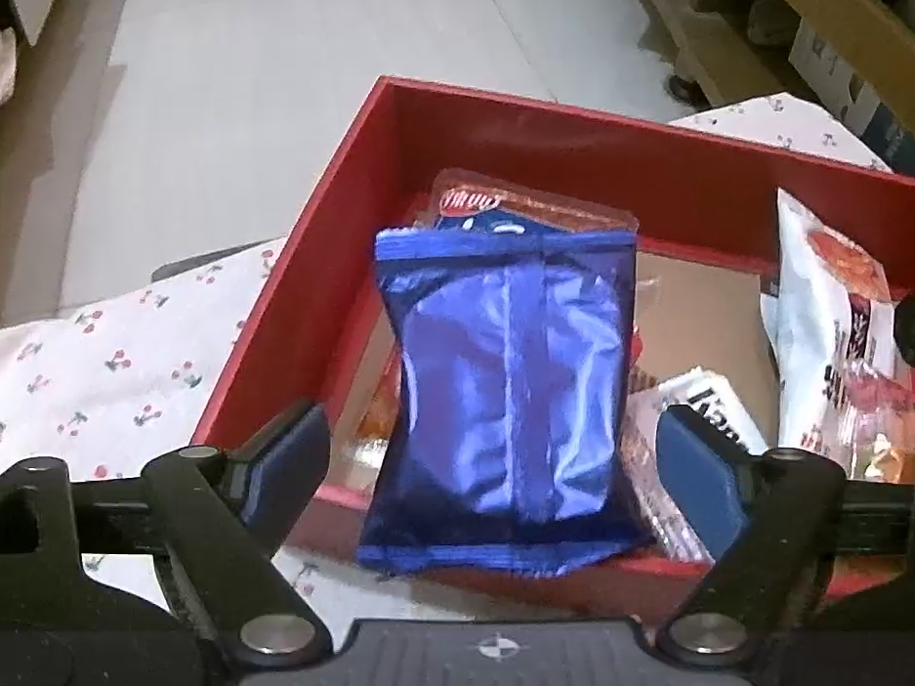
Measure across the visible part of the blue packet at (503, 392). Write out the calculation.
True size ≈ 9.6 cm
Edge pixels: (502, 569), (504, 233)
Size in pixels = √((504 − 502)² + (569 − 233)²) = 336 px
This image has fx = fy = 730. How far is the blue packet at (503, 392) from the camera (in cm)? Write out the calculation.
Depth = focal length × true size ÷ size in pixels = 730 × 9.6 ÷ 336 = 20.9 cm
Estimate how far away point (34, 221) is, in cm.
72.9
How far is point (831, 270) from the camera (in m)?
0.278
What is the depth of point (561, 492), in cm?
18.1
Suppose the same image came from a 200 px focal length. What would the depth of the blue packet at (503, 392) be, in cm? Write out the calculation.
Depth = focal length × true size ÷ size in pixels = 200 × 9.6 ÷ 336 = 5.7 cm
